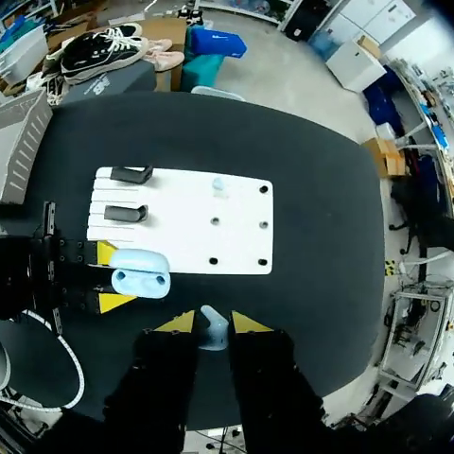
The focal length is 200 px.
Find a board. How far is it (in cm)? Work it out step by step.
Location: (183, 237)
Endpoints: (178, 273), (183, 171)
Span in pixels = √((183 - 178)² + (273 - 171)²) = 102 px
True span ≈ 15.9 cm
Distance from the camera = focal length · true span / span in pixels = 200 · 15.9 / 102 = 31.2 cm
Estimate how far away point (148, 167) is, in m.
0.265
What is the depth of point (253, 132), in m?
0.342
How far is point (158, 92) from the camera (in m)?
0.314
